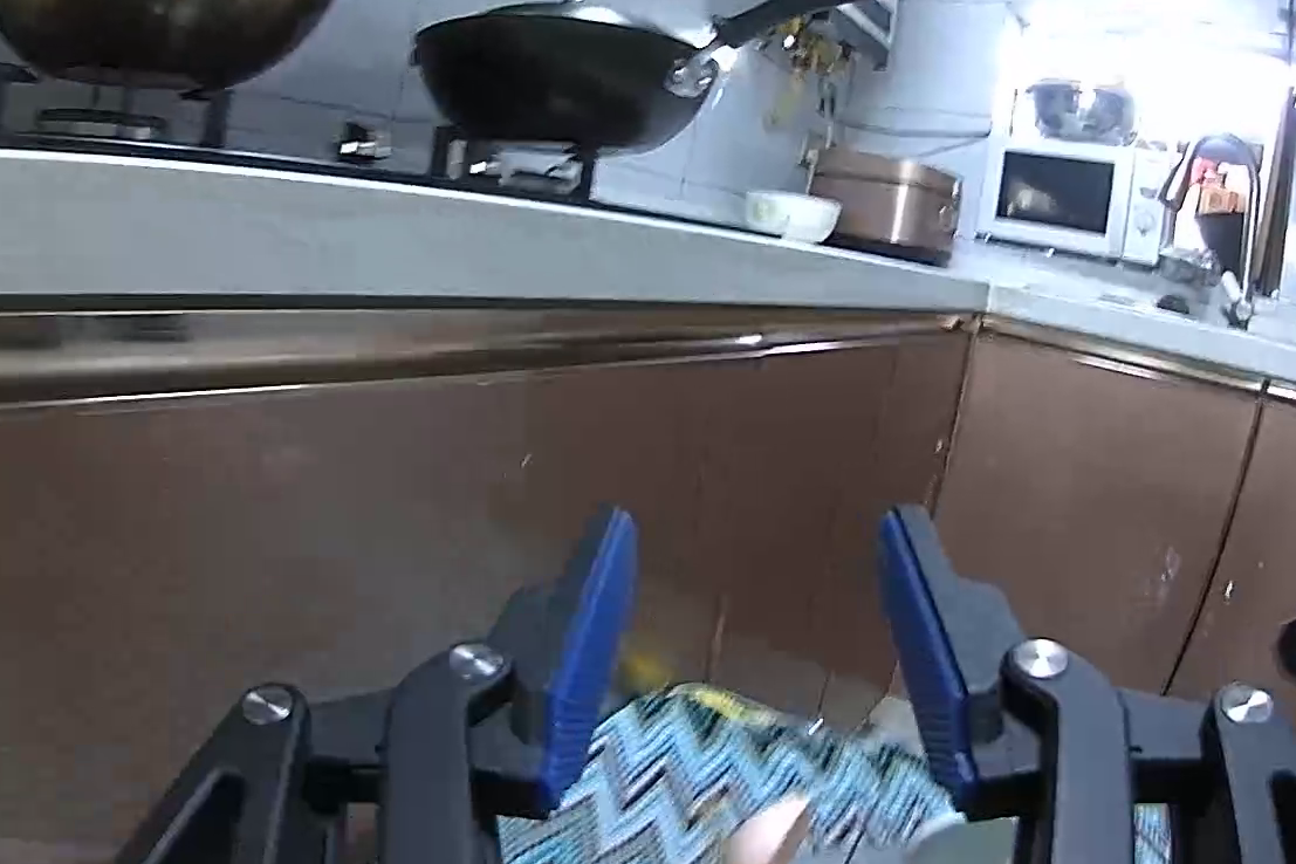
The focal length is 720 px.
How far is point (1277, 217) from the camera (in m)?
1.190
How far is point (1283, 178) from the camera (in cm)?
117.7
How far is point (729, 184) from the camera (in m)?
1.396
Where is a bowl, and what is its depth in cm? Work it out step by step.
Pixel: (803, 219)
Opposite edges: (745, 211), (837, 220)
Size in pixels = √((837 - 745)² + (220 - 211)²) = 92 px
True size ≈ 17.1 cm
Depth = focal length · true size / size in pixels = 720 · 17.1 / 92 = 133.8 cm
